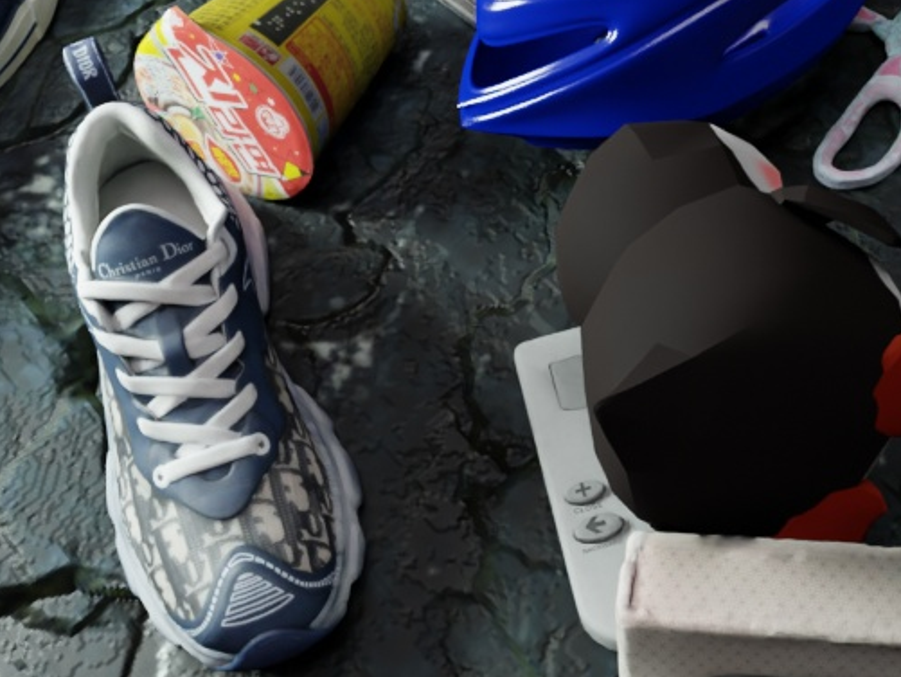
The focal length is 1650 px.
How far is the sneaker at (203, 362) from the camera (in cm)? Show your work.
Edges: (91, 39), (231, 670)
Real span across the line of sight ≈ 26.7 cm
Span in pixels = √((231 - 91)² + (670 - 39)²) = 646 px
Depth = focal length × real span / span in pixels = 1650 × 26.7 / 646 = 68.2 cm
